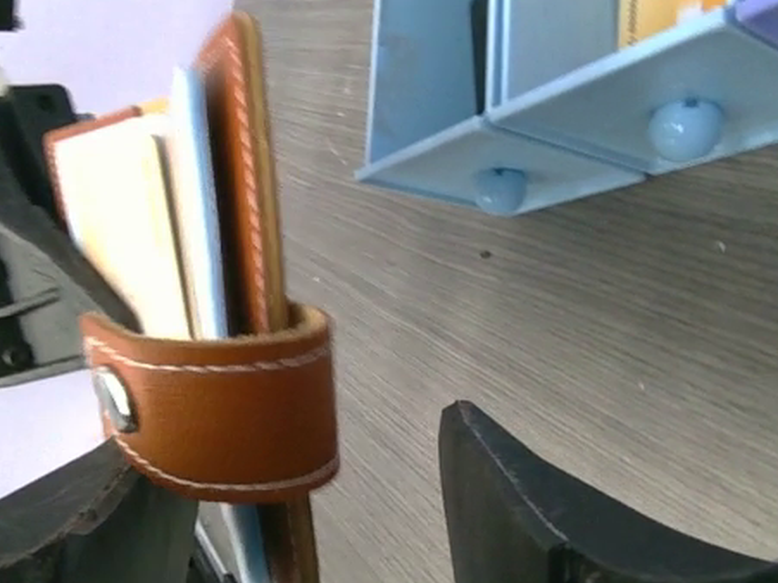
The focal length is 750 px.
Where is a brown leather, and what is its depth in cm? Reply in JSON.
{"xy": [232, 399], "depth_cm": 9.5}
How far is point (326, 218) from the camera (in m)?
0.46
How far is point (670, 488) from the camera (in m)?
0.24
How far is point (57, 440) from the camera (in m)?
0.79
